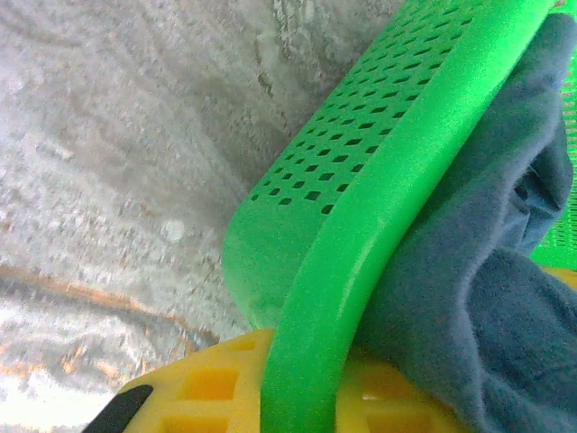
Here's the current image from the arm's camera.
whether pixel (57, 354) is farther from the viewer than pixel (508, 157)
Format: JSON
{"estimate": true}

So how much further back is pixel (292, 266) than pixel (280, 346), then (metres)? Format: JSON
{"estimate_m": 0.045}

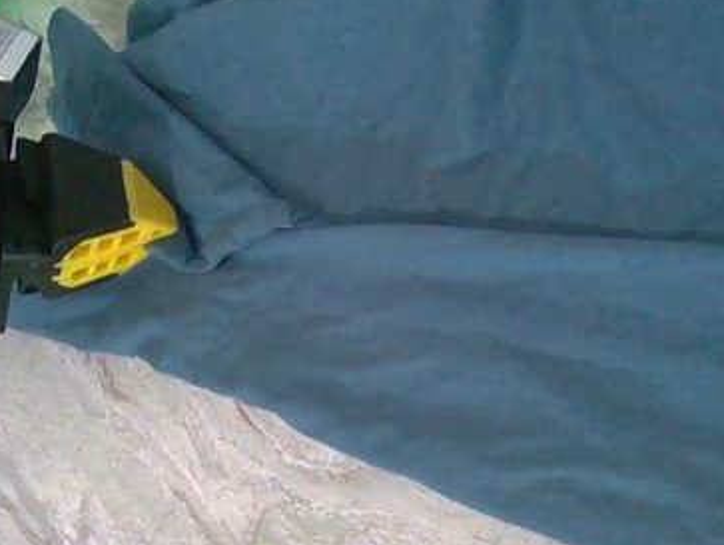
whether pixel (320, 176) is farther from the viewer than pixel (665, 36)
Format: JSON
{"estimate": true}

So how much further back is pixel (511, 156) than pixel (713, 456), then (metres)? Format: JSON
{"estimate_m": 0.062}

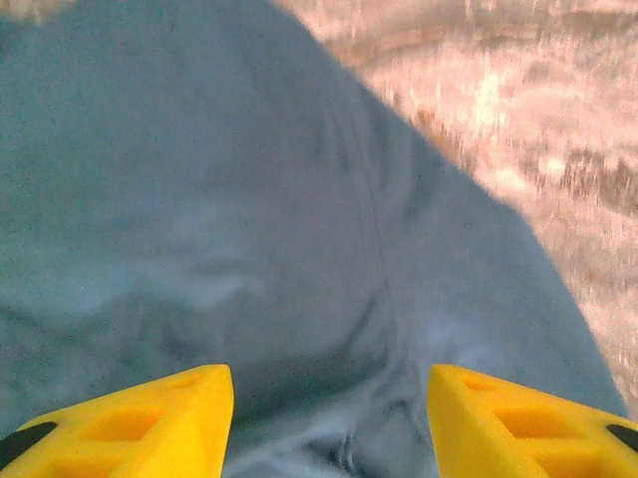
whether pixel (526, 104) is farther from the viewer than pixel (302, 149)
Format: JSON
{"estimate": true}

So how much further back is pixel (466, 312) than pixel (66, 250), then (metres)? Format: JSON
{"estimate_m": 0.042}

